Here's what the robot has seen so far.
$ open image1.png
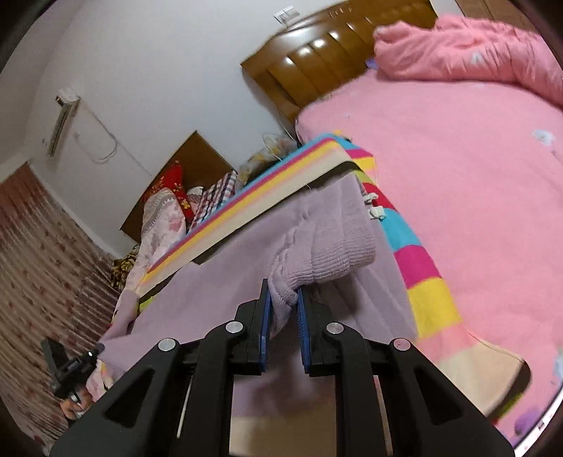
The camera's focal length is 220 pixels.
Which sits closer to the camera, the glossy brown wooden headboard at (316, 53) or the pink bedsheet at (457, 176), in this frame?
The pink bedsheet is nearer the lens.
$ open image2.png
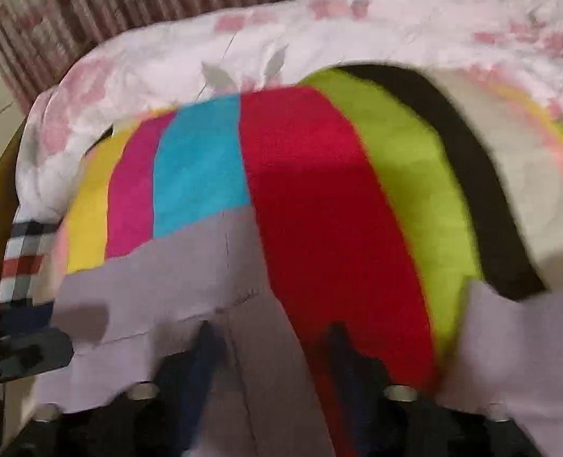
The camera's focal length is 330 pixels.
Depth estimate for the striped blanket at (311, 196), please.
It's 0.166 meters away.
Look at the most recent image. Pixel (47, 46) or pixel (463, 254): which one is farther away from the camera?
Pixel (47, 46) is more distant.
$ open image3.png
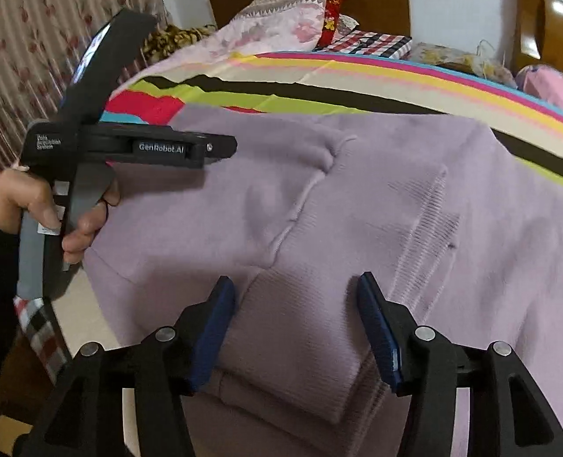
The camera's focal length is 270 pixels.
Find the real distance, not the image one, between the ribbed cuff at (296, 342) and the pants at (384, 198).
About 0.086 meters apart.
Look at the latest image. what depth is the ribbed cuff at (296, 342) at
Around 0.105 meters.
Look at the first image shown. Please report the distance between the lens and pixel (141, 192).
Approximately 1.855 meters.
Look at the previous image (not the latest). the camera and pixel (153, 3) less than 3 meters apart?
Yep
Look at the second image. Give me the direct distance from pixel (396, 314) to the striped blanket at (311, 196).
Roughly 0.072 meters.
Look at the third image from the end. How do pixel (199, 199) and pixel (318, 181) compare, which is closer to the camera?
Pixel (318, 181) is the nearer one.
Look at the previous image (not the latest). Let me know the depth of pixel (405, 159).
It's about 0.169 meters away.
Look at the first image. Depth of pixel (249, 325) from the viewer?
About 0.084 meters from the camera.
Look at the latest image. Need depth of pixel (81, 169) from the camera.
About 0.157 meters from the camera.
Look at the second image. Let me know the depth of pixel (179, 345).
About 0.127 meters.
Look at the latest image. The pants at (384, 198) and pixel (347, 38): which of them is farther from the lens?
Probably pixel (347, 38).
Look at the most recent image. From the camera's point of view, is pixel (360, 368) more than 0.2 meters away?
Nope
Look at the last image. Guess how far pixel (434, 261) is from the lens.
I'd say 0.117 meters.
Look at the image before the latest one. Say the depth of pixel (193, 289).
Somewhere near 0.147 meters.
